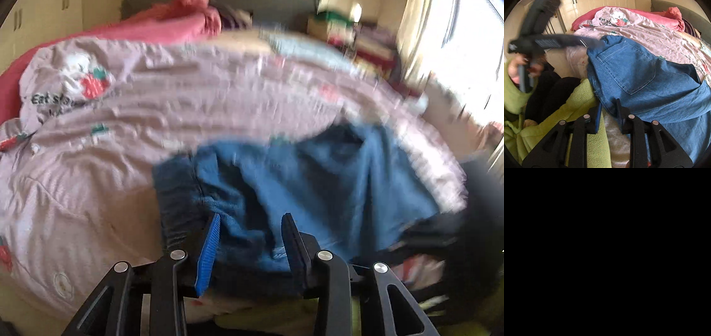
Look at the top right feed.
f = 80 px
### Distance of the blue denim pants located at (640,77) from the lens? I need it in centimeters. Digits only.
14.6

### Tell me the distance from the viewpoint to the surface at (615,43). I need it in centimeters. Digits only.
17.2

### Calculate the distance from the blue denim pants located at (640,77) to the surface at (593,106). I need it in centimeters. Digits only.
10.0

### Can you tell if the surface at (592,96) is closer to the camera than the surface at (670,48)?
Yes

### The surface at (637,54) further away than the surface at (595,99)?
Yes

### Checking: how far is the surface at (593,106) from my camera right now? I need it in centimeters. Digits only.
11.9

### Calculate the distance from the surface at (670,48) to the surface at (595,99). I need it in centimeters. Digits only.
31.3

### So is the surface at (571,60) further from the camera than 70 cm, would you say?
No

